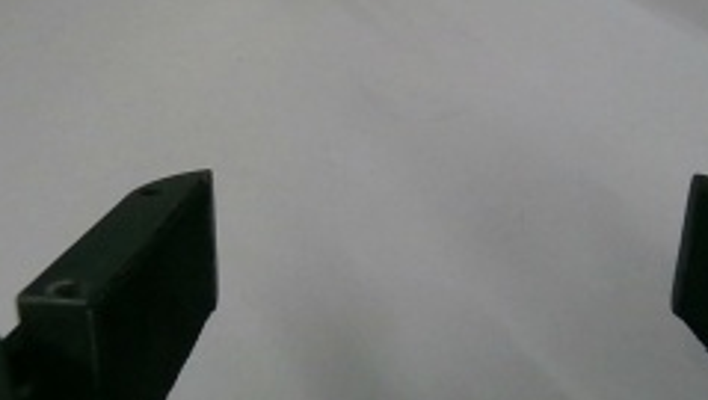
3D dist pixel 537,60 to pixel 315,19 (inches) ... 3
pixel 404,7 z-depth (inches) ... 8
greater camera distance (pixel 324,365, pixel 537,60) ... pixel 537,60
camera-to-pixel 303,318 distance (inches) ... 6
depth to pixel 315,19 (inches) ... 8
